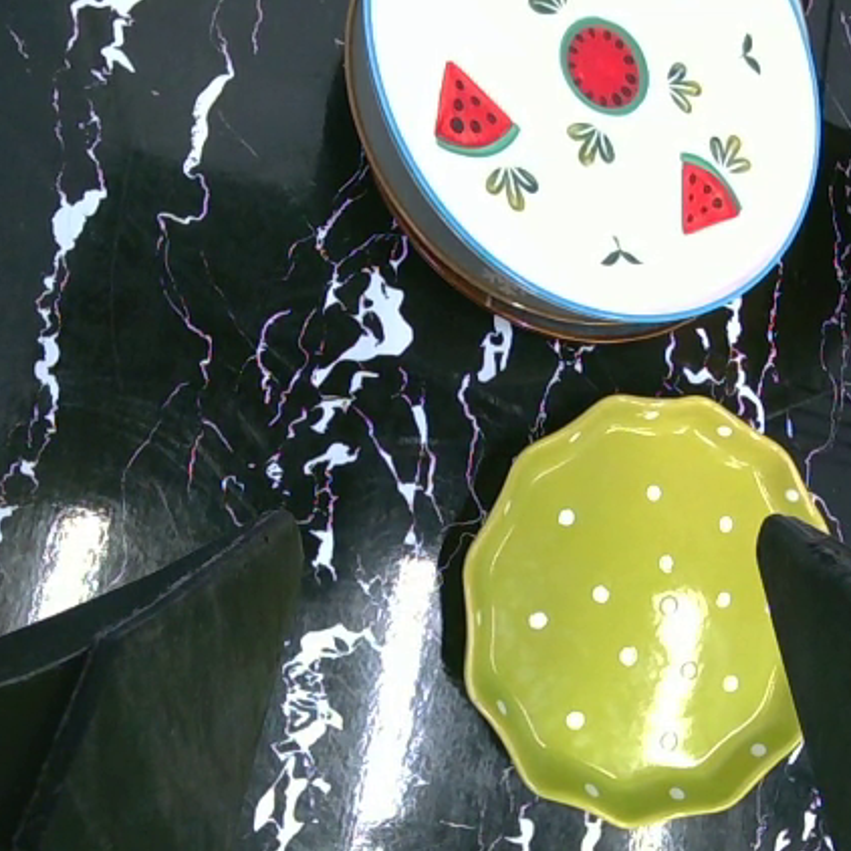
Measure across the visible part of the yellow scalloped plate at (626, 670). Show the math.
Physical size ~ 18.8 cm
Edge pixels: (613, 822), (660, 401)
Size in pixels = sqrt((660 - 613)**2 + (822 - 401)**2) = 424 px
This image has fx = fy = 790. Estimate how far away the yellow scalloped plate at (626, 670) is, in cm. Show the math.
Distance = focal length * physical size / size in pixels = 790 * 18.8 / 424 = 35.0 cm
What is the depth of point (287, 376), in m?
0.329
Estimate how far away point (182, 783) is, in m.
0.099
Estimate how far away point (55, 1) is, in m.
0.309
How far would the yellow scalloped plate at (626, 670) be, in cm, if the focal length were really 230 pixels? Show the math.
Distance = focal length * physical size / size in pixels = 230 * 18.8 / 424 = 10.2 cm
